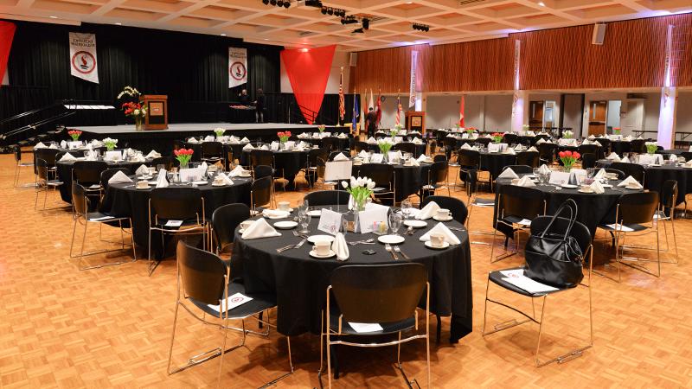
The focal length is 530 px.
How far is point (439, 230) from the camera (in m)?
3.52
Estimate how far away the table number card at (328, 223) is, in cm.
377.7
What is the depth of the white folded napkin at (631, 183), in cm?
613.7
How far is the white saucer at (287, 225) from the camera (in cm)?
388.2
